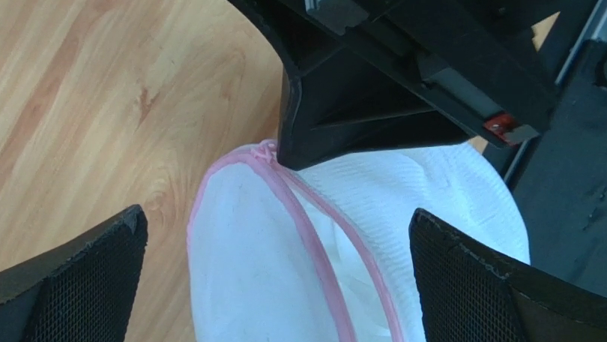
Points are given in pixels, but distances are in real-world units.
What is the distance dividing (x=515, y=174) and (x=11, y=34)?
0.340 m

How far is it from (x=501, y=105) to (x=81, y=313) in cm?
10.8

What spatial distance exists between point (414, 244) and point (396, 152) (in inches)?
2.85

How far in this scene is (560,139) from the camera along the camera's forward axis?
0.311m

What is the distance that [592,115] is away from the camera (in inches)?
12.25

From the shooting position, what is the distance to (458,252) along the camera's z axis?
0.368ft

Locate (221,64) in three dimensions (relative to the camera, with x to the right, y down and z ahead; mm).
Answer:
(-53, -68, 310)

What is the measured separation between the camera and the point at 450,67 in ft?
0.344

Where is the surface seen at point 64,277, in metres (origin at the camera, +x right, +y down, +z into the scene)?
(-0.046, 0.020, 0.092)

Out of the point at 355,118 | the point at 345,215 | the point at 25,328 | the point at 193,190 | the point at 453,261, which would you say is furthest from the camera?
the point at 193,190

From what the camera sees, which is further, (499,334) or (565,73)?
(565,73)

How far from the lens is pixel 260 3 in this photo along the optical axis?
0.102m

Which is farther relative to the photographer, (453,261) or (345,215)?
(345,215)

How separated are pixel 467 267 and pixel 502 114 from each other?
0.044 metres

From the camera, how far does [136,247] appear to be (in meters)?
0.137

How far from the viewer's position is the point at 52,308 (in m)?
0.087

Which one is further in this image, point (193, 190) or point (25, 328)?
point (193, 190)

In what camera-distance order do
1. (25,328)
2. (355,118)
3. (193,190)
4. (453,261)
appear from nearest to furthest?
(25,328) < (453,261) < (355,118) < (193,190)

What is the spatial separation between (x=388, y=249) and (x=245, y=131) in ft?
0.499

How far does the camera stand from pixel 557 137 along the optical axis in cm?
31.1

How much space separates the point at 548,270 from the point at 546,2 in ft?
0.812

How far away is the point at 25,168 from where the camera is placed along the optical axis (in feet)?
1.007

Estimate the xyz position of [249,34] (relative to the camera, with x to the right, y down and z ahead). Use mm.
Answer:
(-36, -88, 311)
